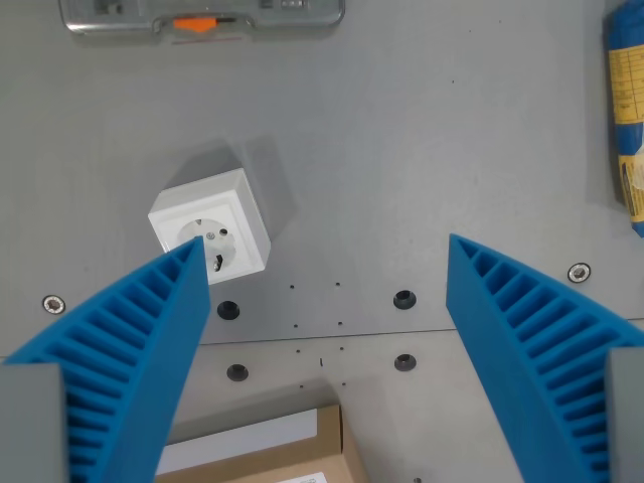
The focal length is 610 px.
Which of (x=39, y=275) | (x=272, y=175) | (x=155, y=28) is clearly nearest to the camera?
(x=155, y=28)

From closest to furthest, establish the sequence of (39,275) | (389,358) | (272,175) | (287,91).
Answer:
(287,91) → (272,175) → (39,275) → (389,358)

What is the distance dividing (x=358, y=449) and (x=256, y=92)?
0.321 m

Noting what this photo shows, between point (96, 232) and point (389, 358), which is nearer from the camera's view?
point (96, 232)

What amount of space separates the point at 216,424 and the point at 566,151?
1.179 ft

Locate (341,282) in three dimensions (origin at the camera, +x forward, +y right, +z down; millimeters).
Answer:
(475, 13, 27)

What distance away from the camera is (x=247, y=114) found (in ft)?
1.363

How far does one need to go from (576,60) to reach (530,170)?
78 millimetres

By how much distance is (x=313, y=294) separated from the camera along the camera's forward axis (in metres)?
0.479

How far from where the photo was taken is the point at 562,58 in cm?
40.4

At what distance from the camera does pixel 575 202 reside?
44.8 cm

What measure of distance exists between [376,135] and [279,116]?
0.226 feet

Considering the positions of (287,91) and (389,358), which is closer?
(287,91)

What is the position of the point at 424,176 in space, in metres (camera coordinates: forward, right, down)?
(0.438, 0.071, -0.051)

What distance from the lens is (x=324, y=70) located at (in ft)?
1.325

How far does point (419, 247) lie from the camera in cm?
46.2

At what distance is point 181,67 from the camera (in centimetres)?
40.2

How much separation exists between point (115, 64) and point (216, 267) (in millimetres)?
148

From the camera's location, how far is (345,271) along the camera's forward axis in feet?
1.543

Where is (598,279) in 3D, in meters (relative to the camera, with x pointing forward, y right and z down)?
(0.477, 0.212, 0.024)

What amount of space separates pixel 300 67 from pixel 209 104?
0.066 meters

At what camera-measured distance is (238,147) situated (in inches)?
16.76

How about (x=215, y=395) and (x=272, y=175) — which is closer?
(x=272, y=175)
